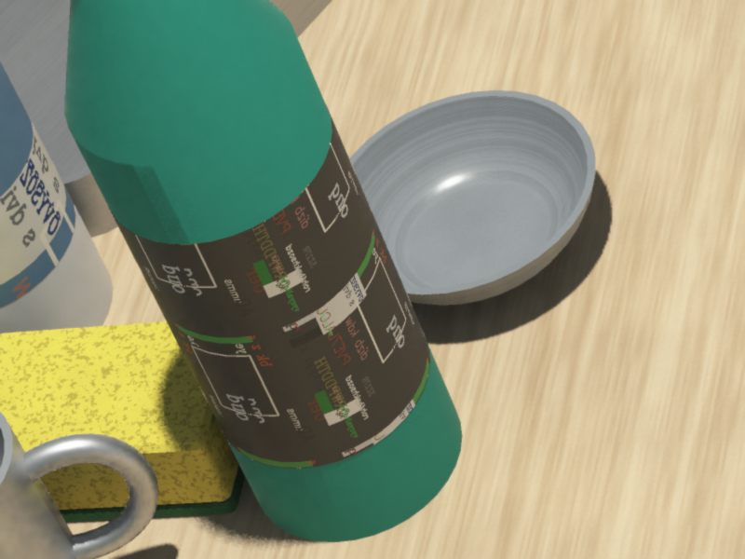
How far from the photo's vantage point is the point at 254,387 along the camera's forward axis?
3.407ft

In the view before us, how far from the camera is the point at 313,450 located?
1059mm

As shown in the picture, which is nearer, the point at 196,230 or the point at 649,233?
the point at 196,230

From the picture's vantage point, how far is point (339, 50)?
1.270 m

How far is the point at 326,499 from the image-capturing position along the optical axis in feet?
3.534

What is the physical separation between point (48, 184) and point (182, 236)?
0.610 ft

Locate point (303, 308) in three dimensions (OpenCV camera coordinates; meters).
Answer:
(-0.022, 0.009, 1.016)

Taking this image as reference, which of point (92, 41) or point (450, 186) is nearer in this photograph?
point (92, 41)

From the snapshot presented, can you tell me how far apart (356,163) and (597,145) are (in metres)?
0.090

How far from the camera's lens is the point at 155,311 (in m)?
1.199

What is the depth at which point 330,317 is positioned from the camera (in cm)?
102.4

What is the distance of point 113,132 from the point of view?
968 millimetres

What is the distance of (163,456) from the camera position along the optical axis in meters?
1.098

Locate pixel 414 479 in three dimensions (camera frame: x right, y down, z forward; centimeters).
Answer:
(1.4, 6.7, 108.3)

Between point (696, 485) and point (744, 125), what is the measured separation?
0.553 feet

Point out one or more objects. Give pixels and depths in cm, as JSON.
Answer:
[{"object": "bowl", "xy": [476, 191], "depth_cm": 118.6}]

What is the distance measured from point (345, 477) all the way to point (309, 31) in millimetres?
272

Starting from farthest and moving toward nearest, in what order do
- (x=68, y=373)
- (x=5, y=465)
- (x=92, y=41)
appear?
(x=68, y=373), (x=5, y=465), (x=92, y=41)
